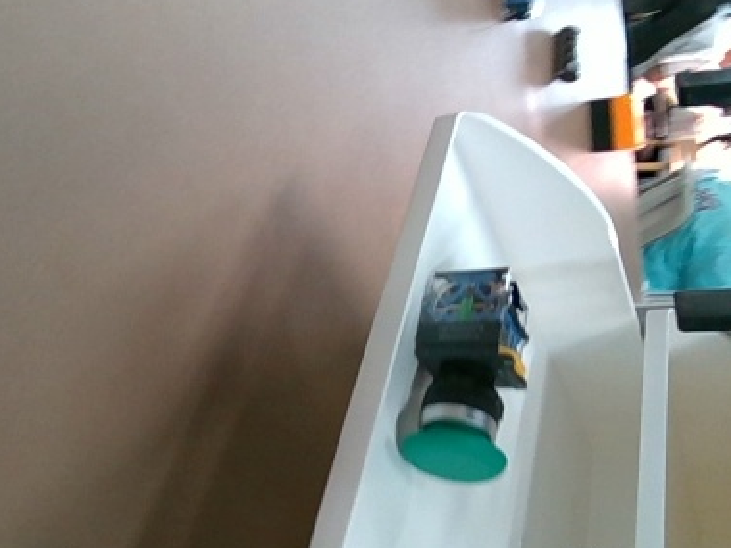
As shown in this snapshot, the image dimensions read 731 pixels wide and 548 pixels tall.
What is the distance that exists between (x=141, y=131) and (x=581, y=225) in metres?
0.22

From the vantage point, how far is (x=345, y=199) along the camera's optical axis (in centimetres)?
40.5

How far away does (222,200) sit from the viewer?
0.31m

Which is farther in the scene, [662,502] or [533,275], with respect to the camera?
[533,275]

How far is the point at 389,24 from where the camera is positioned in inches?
18.41

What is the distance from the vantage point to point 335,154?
39.8cm

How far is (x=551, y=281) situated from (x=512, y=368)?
13.8 centimetres

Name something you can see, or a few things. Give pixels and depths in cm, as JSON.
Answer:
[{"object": "drawer", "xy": [389, 477], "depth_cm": 26.6}, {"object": "button", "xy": [462, 383], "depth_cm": 26.7}]

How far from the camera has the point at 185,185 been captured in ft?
0.95

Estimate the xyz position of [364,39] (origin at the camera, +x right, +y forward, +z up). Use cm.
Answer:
(0.0, 43.6, 13.6)

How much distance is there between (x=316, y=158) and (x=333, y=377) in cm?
11.2

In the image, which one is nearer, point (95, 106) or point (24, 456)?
point (24, 456)

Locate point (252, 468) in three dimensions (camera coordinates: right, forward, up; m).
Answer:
(-0.048, 0.321, -0.084)

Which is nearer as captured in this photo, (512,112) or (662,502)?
(662,502)

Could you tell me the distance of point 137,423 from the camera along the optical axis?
0.26m

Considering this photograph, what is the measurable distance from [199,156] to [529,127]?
0.54 metres

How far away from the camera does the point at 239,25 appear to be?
1.073 ft

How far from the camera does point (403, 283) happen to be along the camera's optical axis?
27.1 cm
